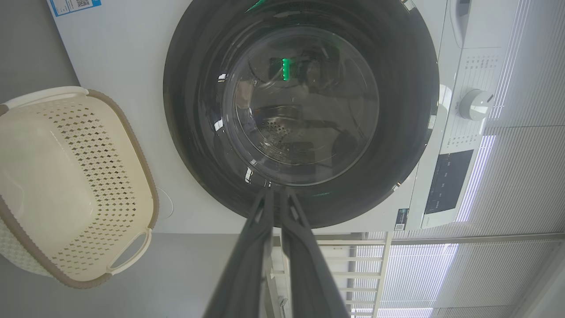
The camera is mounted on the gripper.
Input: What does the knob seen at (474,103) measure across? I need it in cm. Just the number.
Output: 5.5
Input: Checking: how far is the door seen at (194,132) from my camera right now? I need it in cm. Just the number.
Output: 40.4
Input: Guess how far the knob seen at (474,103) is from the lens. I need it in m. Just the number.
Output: 0.373
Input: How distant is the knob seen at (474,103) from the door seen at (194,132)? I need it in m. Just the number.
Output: 0.512
